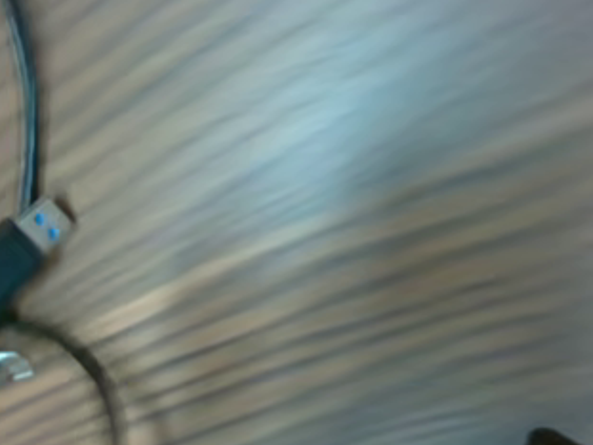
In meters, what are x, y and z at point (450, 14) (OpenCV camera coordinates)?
(0.039, -0.053, 0.162)

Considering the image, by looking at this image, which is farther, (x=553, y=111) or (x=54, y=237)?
(x=54, y=237)

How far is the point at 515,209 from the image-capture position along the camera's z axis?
0.16 metres

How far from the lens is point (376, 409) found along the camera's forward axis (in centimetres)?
17.1

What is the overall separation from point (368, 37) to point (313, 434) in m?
0.11

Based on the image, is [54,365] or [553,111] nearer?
[553,111]

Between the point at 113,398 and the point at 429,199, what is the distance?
0.357ft

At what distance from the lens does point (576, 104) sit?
0.16 meters

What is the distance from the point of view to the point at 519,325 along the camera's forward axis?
0.537ft

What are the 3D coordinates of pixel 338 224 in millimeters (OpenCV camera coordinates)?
(11, 1, 169)

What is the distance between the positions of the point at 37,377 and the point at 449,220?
131 millimetres

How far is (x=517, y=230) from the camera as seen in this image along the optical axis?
16.2cm

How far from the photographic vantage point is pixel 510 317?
0.16 metres

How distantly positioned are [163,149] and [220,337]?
56 mm

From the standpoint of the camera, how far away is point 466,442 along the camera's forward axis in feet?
0.55

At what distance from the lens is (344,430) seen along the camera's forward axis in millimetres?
172

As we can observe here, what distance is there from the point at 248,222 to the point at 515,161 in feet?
0.23

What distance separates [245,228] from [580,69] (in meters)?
0.09

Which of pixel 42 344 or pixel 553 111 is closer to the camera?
pixel 553 111

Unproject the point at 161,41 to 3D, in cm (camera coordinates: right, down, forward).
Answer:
(-3.9, -5.1, 17.3)

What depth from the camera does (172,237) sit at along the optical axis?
0.18m
